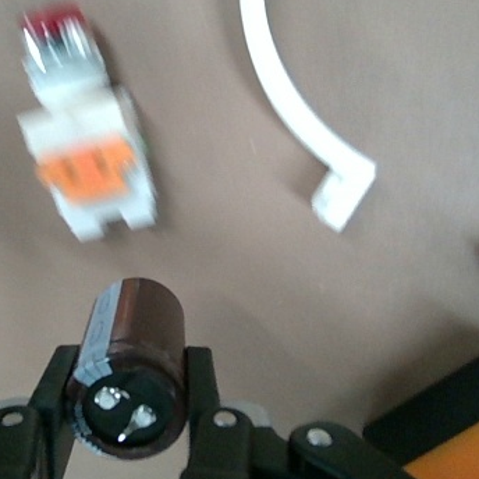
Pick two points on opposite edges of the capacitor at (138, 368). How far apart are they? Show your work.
Physical size ≈ 2.8 cm
Edges: (74, 368), (184, 368)
Size in pixels = 184 - 74 = 110 px
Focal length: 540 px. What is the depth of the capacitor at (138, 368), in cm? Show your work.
Distance from the camera = focal length × physical size / size in pixels = 540 × 2.8 / 110 = 13.7 cm
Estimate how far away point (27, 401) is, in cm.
13.2
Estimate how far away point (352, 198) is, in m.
0.183
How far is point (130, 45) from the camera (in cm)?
20.9
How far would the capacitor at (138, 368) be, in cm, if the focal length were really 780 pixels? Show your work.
Distance from the camera = focal length × physical size / size in pixels = 780 × 2.8 / 110 = 19.9 cm
